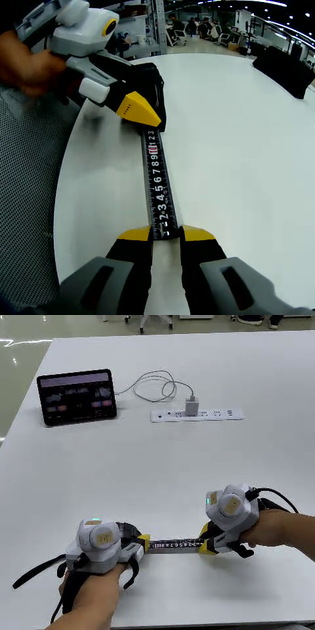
- Distance (the blade located at (158, 178), the spot at pixel (109, 146)): 3.6 in
- d(the spot at pixel (214, 162), the spot at pixel (42, 163)): 10.3 in
- the blade located at (158, 178)-to-spot at pixel (246, 120) depth gap: 1.8 in
- camera-to-spot at pixel (222, 134) distance: 7.0 in
- distance camera to the spot at pixel (42, 163): 6.9 in
- depth at the spot at pixel (101, 175): 6.5 in
